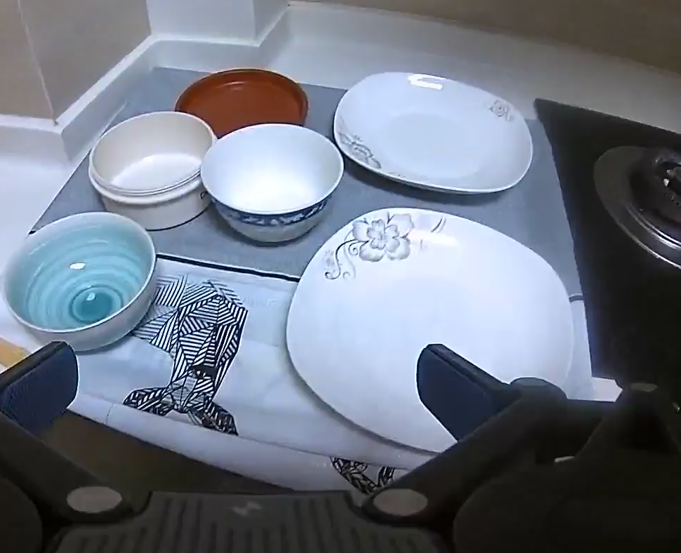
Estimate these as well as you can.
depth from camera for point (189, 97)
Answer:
57.8 cm
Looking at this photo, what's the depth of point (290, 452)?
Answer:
31.7 cm
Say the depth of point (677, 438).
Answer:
7.5 cm
